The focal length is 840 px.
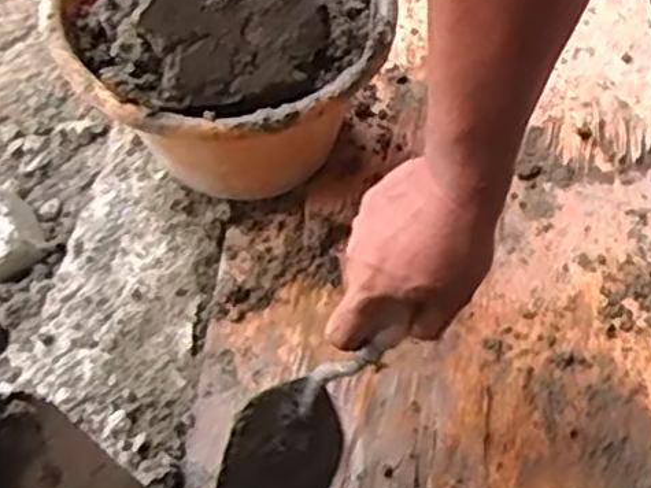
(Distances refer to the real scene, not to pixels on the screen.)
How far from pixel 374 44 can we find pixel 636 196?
0.262 m

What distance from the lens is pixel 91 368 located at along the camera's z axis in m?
0.658

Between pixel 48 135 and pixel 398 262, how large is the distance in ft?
1.674

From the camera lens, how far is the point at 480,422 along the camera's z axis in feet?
1.931

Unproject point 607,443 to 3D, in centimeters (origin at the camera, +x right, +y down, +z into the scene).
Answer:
(19.7, 13.9, 56.4)

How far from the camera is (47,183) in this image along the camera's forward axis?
0.830m

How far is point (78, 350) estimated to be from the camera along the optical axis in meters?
0.671

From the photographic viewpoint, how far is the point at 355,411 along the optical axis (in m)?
0.616

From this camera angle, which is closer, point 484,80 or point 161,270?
point 484,80

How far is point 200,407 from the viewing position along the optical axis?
2.074ft

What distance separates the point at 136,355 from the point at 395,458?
0.695 feet

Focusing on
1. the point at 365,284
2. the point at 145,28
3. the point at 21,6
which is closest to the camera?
the point at 365,284

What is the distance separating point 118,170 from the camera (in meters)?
0.765

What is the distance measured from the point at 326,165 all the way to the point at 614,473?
0.352m

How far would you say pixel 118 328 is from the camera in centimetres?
67.4

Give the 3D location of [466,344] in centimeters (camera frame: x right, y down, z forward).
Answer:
(10.8, 7.6, 62.9)

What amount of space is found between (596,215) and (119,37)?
38.9 cm

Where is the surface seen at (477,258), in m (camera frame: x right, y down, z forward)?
(0.091, 0.009, 0.488)

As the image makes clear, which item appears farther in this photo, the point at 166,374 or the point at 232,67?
the point at 166,374

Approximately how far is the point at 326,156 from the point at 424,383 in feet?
0.727

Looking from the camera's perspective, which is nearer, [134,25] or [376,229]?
[376,229]

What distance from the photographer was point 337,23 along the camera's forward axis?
0.594 metres

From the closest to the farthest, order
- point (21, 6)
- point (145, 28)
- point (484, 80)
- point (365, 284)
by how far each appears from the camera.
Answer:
point (484, 80) < point (365, 284) < point (145, 28) < point (21, 6)
